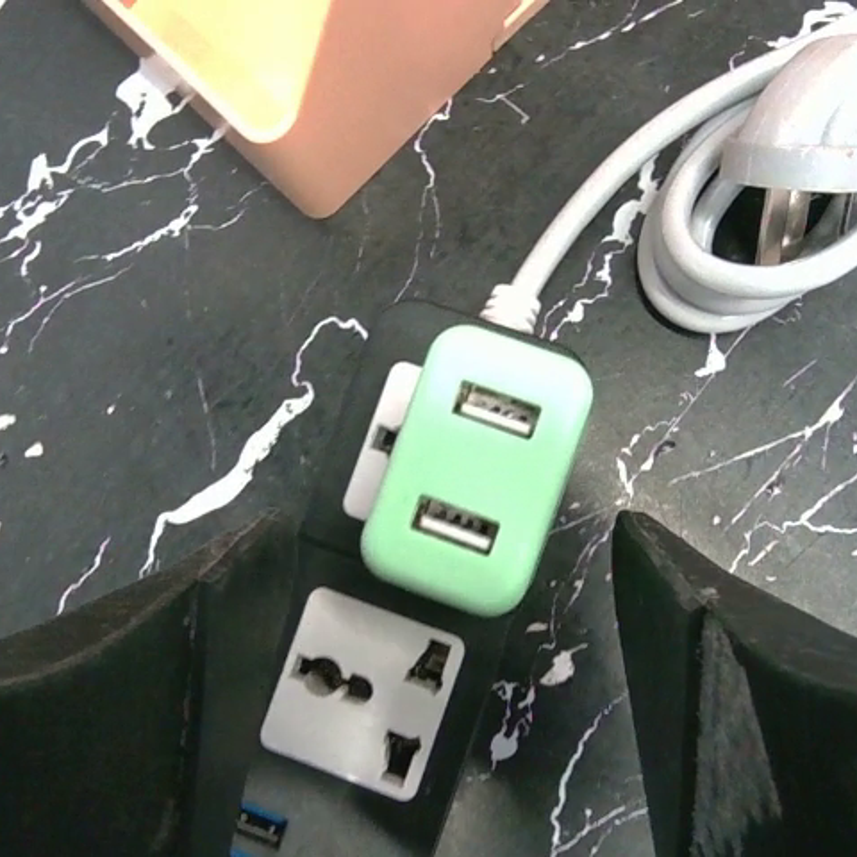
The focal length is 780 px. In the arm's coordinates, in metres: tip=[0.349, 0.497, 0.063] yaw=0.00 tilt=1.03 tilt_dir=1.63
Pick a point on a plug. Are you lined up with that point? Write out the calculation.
Plug: pixel (481, 465)
Going straight down, the gripper lands at: (448, 527)
Gap right in the picture ≈ 0.010 m
Gap up in the picture ≈ 0.008 m
Picture right, in the arm's axes = (cos(yaw), sin(yaw)) = (cos(0.00), sin(0.00)) = (1.000, 0.000)
Picture up, in the arm's axes = (-sin(yaw), cos(yaw)) = (0.000, 1.000)
Move = gap right * picture right + gap up * picture up = 0.010 * (1.000, 0.000) + 0.008 * (0.000, 1.000) = (0.010, 0.008) m
New position = tip + move = (0.349, 0.497) + (0.010, 0.008) = (0.359, 0.505) m
Distance to move = sqrt(0.010^2 + 0.008^2) = 0.013 m
Lined up (within 0.02 m)? 0.013 < 0.02, so yes
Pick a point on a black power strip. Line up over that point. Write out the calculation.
Black power strip: pixel (382, 716)
Going straight down, the gripper lands at: (448, 527)
Gap right in the picture ≈ -0.015 m
Gap up in the picture ≈ -0.037 m
Picture right, in the arm's axes = (cos(yaw), sin(yaw)) = (cos(0.00), sin(0.00)) = (1.000, 0.000)
Picture up, in the arm's axes = (-sin(yaw), cos(yaw)) = (0.000, 1.000)
Move = gap right * picture right + gap up * picture up = -0.015 * (1.000, 0.000) + (-0.037) * (0.000, 1.000) = (-0.015, -0.037) m
New position = tip + move = (0.349, 0.497) + (-0.015, -0.037) = (0.334, 0.460) m
Distance to move = sqrt((-0.015)^2 + (-0.037)^2) = 0.040 m
Lined up before moving (within 0.02 m)? 0.040 >= 0.02, so no
